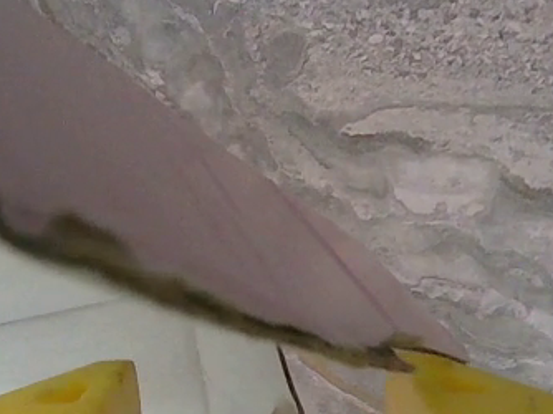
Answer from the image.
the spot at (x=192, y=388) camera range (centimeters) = 20.3
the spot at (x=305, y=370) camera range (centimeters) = 18.8
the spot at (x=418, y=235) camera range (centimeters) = 16.4
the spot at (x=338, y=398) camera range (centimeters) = 18.7
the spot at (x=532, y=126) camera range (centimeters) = 14.6
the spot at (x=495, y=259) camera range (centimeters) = 15.8
